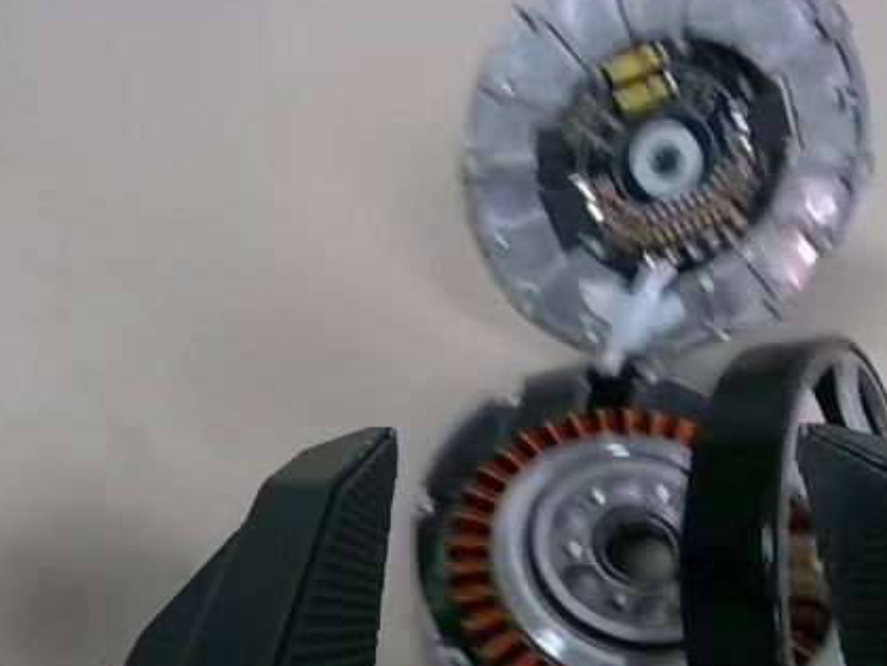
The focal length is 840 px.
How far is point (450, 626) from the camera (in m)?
0.156
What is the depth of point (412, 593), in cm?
18.7
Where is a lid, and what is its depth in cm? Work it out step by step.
Location: (670, 146)
Endpoints: (471, 224), (858, 66)
Apparent size = √((858 − 471)² + (224 − 66)²) = 418 px
True size ≈ 9.0 cm
Depth = focal length × true size / apparent size = 840 × 9.0 / 418 = 18.1 cm
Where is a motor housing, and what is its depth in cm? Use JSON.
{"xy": [605, 614], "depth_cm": 15.8}
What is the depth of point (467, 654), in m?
0.153
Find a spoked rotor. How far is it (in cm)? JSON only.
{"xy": [774, 582], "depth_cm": 10.9}
